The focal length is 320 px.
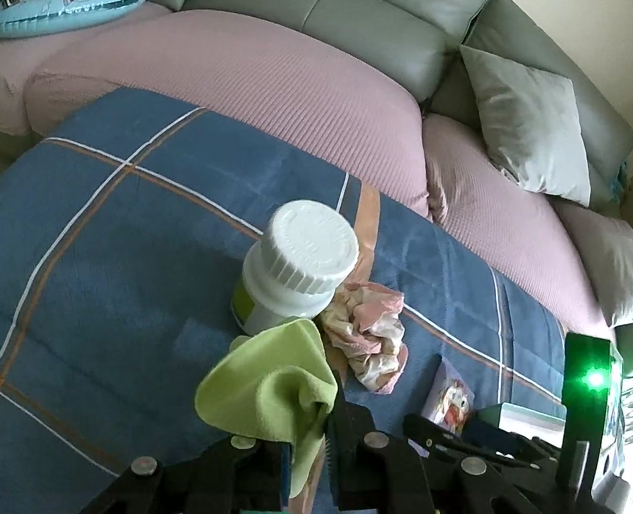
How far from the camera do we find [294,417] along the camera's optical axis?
3.57 inches

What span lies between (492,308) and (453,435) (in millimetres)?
226

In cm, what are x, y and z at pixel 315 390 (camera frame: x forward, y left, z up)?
(9.3, 0.0, -4.1)

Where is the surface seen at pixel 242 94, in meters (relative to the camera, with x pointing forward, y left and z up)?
(0.400, 0.100, 0.233)

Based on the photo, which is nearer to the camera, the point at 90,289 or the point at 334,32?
the point at 90,289

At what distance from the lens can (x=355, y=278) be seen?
27.8 centimetres

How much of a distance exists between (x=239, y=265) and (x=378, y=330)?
11.5 centimetres

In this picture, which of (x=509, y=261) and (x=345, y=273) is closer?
(x=345, y=273)

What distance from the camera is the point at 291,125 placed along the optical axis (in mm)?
397

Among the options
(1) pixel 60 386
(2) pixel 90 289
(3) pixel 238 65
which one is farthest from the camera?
(3) pixel 238 65

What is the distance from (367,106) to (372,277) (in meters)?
0.376

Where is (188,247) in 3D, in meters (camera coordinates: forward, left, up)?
(0.227, 0.096, 0.009)

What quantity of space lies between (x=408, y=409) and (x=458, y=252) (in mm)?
223

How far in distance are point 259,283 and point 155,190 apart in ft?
0.472

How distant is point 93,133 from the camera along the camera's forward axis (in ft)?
0.817

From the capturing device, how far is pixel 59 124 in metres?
0.242

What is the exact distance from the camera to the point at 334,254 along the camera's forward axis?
0.529 ft

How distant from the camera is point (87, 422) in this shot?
0.442ft

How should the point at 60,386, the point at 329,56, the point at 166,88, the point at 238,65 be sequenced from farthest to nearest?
1. the point at 329,56
2. the point at 238,65
3. the point at 166,88
4. the point at 60,386

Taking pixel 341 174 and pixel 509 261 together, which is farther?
pixel 509 261

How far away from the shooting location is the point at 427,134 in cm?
68.4

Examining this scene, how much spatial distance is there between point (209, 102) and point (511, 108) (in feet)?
2.197

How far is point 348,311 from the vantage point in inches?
8.93
